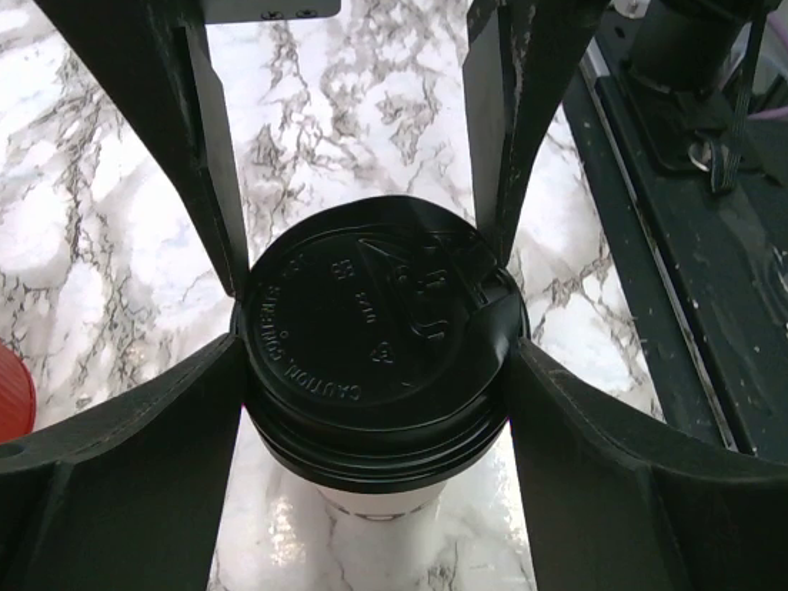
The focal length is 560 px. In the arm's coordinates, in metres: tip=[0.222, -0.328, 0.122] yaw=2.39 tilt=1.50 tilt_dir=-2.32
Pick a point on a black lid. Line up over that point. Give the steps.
Black lid: at (381, 323)
Where the gripper would land: (375, 354)
Error right in the picture ≈ 0.002 m
Error up in the picture ≈ 0.007 m
Picture right, in the arm's axes = (cos(yaw), sin(yaw)) = (cos(2.39), sin(2.39)) = (-0.731, 0.683)
Picture up, in the arm's axes = (-sin(yaw), cos(yaw)) = (-0.683, -0.731)
Move = error right × picture right + error up × picture up = 0.002 × (-0.731, 0.683) + 0.007 × (-0.683, -0.731) = (-0.006, -0.004) m
Target = tip + move = (0.222, -0.328) + (-0.006, -0.004) = (0.216, -0.332) m
Distance to move = √((-0.006)² + (-0.004)²) = 0.007 m
Lined up before moving (within 0.02 m)? 0.007 < 0.02, so yes
